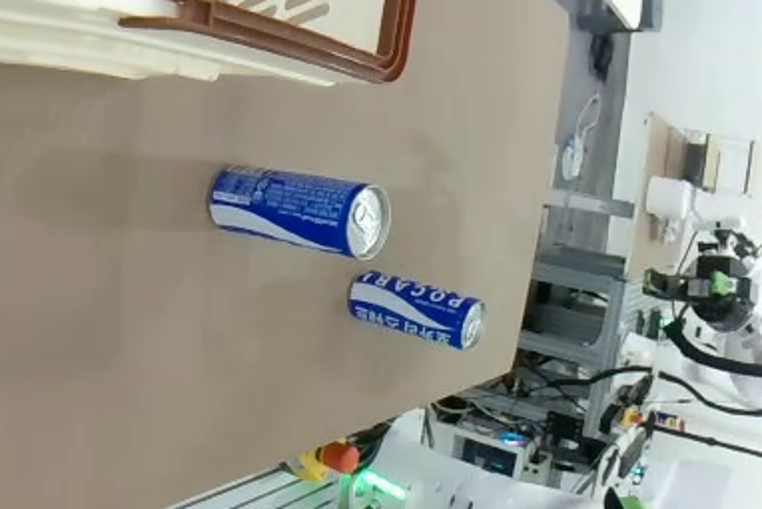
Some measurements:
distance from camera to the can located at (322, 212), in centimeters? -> Its depth is about 47.8 cm.
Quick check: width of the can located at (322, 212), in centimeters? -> About 4.8 cm.
